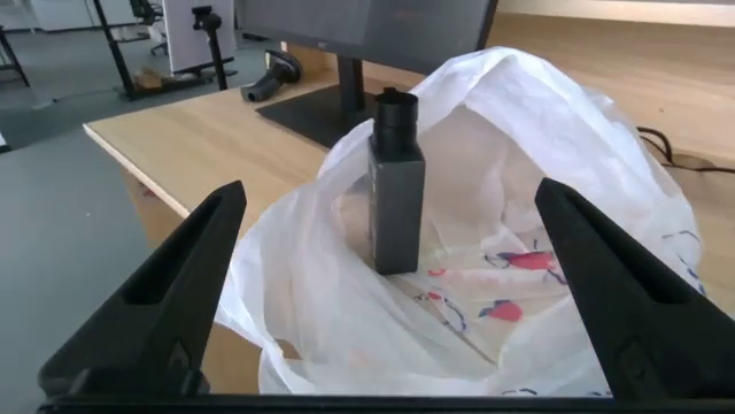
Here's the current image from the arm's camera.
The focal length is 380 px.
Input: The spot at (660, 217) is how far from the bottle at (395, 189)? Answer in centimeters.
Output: Around 17.5 cm, point to point.
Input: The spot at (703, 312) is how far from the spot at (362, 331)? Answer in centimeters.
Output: Around 18.0 cm, point to point.
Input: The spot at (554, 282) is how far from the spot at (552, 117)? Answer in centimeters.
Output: Around 12.7 cm, point to point.
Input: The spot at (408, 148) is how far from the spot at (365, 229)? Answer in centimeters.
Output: Around 9.5 cm, point to point.
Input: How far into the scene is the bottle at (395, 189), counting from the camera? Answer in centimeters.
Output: The depth is 26.6 cm.
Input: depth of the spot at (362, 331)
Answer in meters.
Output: Its depth is about 0.230 m.
